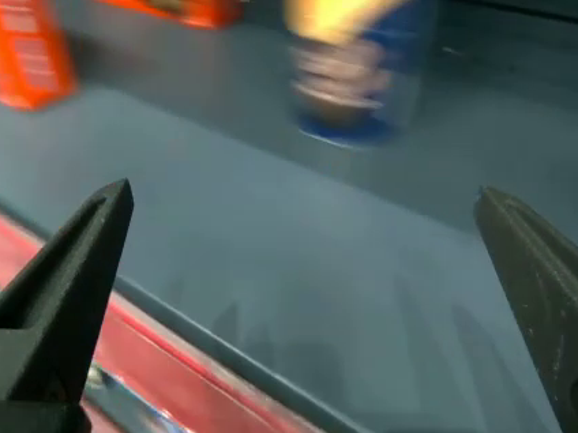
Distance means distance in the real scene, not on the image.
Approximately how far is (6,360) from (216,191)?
0.683 ft

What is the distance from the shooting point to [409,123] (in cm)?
32.1

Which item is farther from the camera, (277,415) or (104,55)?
(104,55)

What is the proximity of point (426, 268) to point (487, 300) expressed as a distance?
3.2cm

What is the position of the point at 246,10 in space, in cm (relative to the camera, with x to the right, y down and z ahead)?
(-4.3, -20.9, 44.9)

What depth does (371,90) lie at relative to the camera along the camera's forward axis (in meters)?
0.286

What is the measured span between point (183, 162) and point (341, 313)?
0.481 feet

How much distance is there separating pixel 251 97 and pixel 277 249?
0.514 feet

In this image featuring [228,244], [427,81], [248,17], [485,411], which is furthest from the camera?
[248,17]

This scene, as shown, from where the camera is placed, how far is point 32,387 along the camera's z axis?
0.069m

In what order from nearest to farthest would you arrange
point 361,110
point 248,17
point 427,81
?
1. point 361,110
2. point 427,81
3. point 248,17

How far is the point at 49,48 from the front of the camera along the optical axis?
1.043ft

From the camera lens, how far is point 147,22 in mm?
445

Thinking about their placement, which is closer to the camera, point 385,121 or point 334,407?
point 334,407

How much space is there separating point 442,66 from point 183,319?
0.975 ft

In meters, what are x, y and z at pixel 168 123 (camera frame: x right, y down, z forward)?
(-0.088, -0.068, 0.325)

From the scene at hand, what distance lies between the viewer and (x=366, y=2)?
247 millimetres

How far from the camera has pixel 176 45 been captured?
41.2 centimetres

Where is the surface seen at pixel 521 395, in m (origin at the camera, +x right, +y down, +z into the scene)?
(0.096, 0.074, 0.190)

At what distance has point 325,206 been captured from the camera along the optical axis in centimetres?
26.4

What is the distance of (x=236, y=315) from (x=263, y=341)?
1.9 centimetres

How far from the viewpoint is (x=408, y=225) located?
0.253 m

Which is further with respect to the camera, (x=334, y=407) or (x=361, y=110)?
(x=361, y=110)
